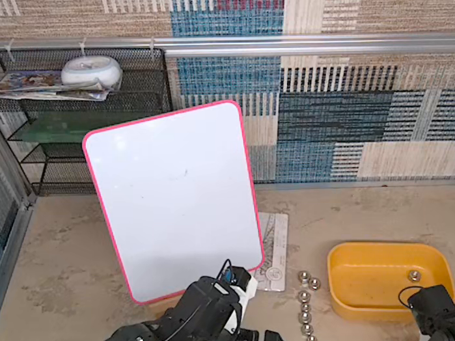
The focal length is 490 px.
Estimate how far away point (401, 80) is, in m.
1.057
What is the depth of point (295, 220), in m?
1.160
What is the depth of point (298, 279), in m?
1.056
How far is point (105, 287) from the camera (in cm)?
104.5
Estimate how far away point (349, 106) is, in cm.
110.3
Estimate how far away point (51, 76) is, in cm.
95.4
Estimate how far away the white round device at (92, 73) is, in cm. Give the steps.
Physical size ≈ 11.3 cm
Edges: (61, 73), (122, 73)
Apparent size = 122 - 61 = 61 px
Distance from the camera = focal length × physical size / apparent size = 490 × 11.3 / 61 = 90.8 cm
